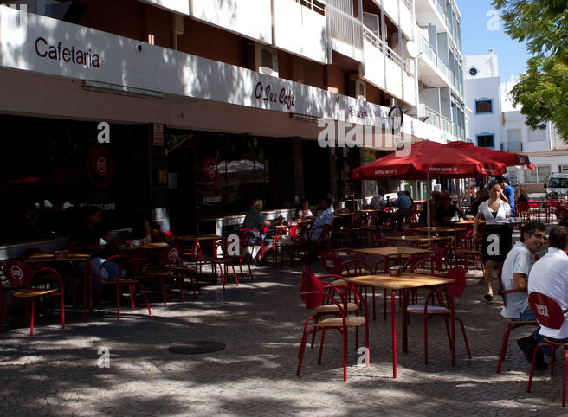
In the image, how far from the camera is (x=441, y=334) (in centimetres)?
865

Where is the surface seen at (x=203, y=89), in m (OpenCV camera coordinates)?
(-1.42, -2.13, 12.46)

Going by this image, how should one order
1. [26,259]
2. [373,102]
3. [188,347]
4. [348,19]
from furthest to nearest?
[373,102], [348,19], [26,259], [188,347]

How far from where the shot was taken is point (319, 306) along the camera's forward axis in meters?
7.23

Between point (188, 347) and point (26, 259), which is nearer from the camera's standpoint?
point (188, 347)

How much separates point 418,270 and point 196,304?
3619mm

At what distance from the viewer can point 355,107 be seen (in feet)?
62.5

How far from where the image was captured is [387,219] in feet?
65.6

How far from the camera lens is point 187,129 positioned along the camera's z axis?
1604 centimetres

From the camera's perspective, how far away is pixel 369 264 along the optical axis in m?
11.8

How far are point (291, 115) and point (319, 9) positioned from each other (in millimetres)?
5699

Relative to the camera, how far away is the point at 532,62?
30063 mm

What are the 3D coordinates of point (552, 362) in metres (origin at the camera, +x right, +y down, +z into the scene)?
(2.59, 1.48, 6.49)

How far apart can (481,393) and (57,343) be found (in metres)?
5.12

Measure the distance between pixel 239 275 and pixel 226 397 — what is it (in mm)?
7856

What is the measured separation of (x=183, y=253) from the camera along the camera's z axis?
41.2 feet

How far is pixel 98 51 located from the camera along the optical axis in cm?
1011

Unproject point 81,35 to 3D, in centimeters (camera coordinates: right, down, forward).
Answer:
(-276, -239, 980)

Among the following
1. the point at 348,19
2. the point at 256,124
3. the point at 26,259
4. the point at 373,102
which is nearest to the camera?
the point at 26,259

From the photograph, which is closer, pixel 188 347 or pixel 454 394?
pixel 454 394

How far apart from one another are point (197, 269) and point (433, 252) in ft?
14.9

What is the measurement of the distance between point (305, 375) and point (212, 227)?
10.1 metres
